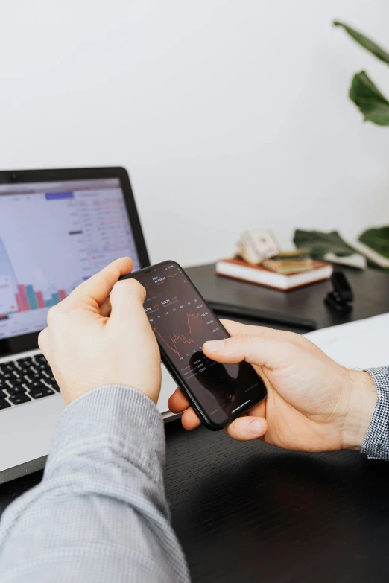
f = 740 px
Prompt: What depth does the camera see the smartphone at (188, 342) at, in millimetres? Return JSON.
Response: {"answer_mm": 637}

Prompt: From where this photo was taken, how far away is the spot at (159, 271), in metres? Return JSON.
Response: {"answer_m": 0.679}

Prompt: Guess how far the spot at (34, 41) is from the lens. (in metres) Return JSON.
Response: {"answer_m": 0.950}

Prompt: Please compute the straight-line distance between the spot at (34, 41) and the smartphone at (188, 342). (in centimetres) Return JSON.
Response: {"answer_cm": 52.2}

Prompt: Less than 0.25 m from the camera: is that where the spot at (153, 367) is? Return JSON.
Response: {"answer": false}

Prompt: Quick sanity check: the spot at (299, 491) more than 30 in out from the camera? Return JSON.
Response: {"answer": false}

